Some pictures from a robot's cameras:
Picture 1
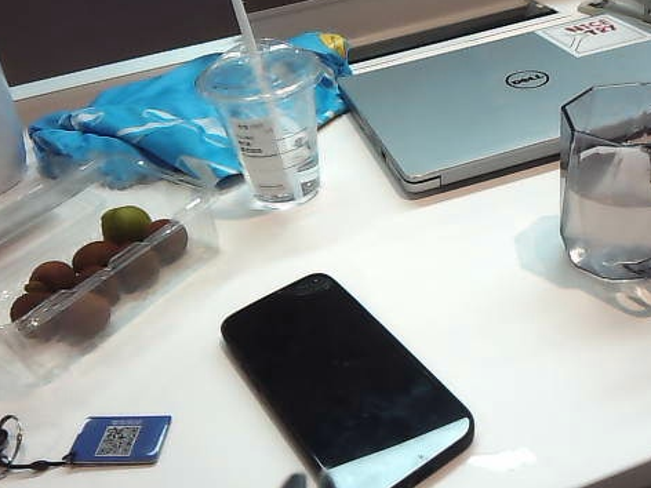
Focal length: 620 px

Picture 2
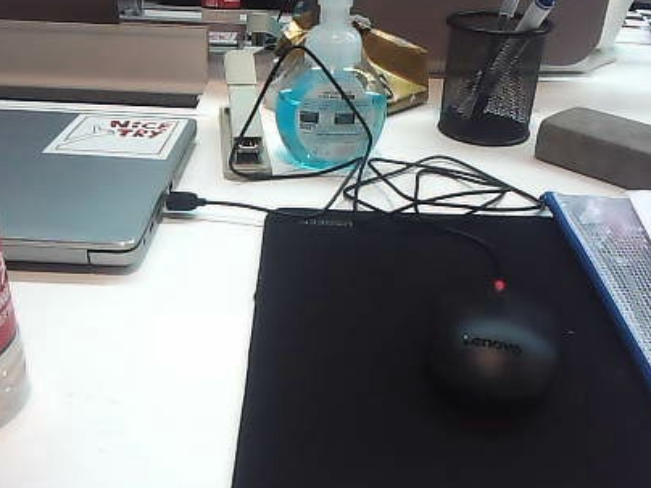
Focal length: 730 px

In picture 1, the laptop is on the right.
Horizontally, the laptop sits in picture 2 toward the left.
